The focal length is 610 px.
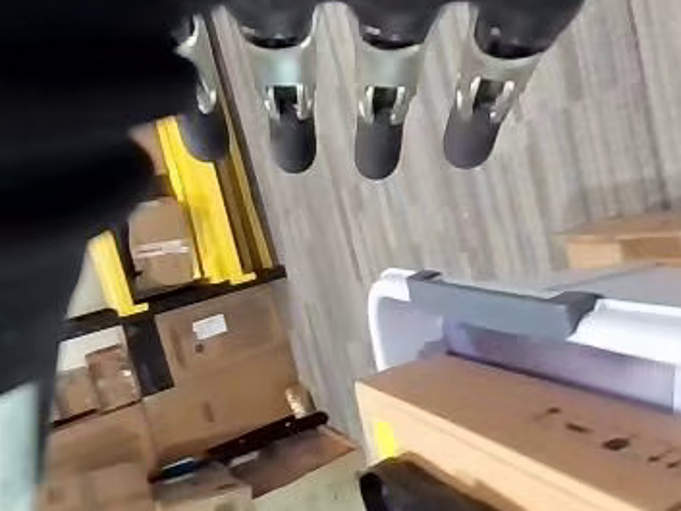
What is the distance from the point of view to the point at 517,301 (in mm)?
457

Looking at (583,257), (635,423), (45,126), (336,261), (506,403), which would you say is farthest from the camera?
(336,261)

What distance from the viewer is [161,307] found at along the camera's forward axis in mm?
1780

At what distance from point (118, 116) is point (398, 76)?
108 millimetres

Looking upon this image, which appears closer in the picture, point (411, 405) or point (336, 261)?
point (411, 405)

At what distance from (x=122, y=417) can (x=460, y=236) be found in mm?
1197

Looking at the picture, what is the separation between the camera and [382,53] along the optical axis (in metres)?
0.149

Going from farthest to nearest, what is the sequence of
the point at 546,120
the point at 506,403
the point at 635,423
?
the point at 546,120
the point at 506,403
the point at 635,423

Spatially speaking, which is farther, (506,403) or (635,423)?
(506,403)

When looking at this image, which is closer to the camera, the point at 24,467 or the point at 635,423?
the point at 24,467

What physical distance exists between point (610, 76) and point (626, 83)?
0.023 m

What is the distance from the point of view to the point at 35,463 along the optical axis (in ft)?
0.261

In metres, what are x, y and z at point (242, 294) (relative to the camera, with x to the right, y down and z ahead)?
(-0.318, 0.124, 1.947)

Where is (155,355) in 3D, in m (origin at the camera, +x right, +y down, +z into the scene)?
(-0.560, 0.302, 1.812)

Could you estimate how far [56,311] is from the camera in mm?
71

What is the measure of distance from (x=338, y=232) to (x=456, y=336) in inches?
39.84

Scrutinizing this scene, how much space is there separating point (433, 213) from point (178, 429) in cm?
110.7

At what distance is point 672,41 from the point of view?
2.372 feet

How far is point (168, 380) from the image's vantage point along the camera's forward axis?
72.03 inches

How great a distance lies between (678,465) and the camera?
13.27 inches

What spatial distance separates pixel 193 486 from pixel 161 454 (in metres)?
0.243

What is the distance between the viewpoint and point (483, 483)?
42.7cm

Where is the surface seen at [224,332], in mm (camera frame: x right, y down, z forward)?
(-369, 245, 1918)
